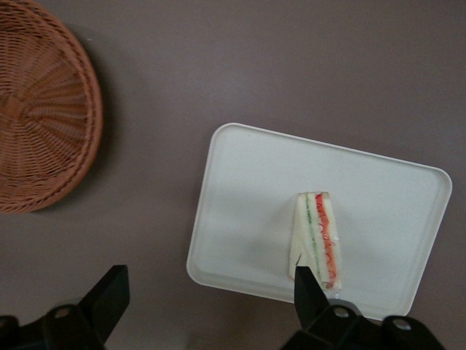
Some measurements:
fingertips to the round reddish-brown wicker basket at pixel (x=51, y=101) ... 39.4 centimeters
